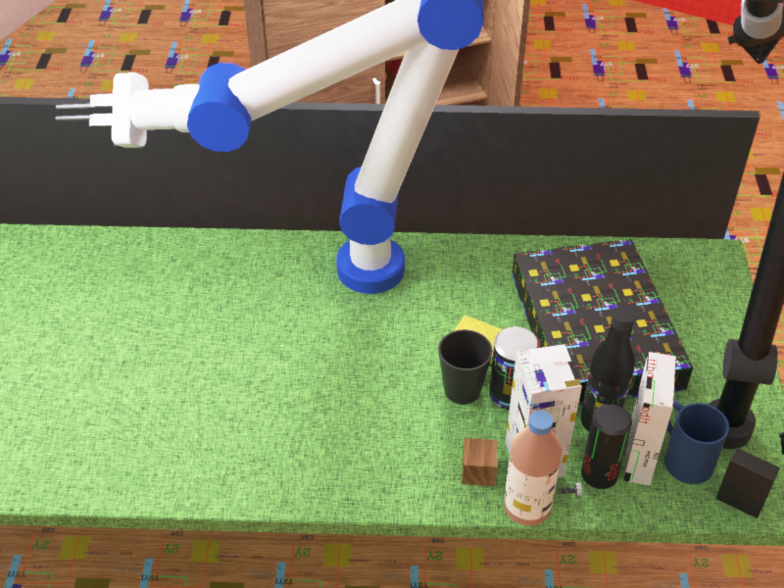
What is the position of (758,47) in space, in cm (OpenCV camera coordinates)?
(55.9, -37.7, 167.0)

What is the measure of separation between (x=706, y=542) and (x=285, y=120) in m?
0.972

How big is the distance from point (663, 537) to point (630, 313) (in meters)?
0.319

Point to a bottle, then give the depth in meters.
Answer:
[532,471], 1.420 meters

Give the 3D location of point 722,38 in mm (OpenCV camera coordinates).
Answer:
(1134, -875, 3747)

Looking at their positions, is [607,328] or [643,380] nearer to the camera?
[643,380]

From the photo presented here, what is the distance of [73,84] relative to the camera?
355.8cm

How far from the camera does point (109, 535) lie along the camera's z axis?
2.380 m

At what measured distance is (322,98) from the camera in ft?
8.942

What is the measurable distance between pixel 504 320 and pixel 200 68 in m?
2.167

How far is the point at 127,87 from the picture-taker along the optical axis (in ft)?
5.240

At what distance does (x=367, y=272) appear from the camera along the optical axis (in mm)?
1808

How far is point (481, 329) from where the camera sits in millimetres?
1733

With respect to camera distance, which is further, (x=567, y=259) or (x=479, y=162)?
(x=479, y=162)

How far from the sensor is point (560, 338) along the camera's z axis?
1.680 metres

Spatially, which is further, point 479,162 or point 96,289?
point 479,162

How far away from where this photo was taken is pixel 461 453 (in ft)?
5.237

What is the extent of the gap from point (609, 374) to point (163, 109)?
2.418 ft
